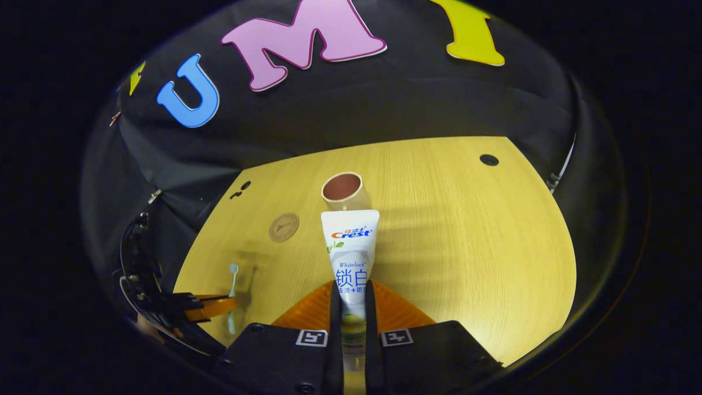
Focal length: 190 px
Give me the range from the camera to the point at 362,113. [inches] It's about 18.1 inches away.
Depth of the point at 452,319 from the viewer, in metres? 0.180 metres, roughly.
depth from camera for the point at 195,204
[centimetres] Looks like 75.3 centimetres.
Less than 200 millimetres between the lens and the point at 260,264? no
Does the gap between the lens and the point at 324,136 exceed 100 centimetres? no
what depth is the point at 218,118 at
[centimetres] About 44.9 centimetres from the camera.
